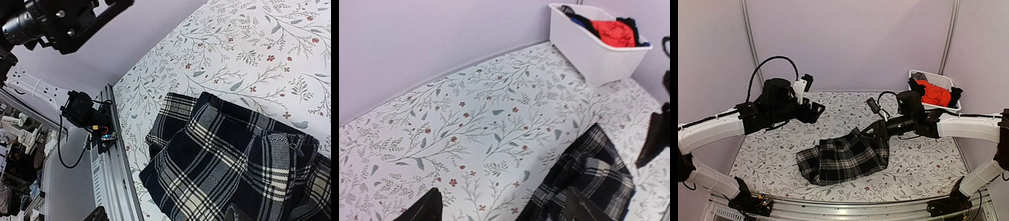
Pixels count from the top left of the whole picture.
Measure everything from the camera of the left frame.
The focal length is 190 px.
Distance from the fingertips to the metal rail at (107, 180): 38.9 cm.
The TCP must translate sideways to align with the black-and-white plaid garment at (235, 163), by 8.6 cm to the right.
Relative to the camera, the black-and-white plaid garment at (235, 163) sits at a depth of 21.2 cm.
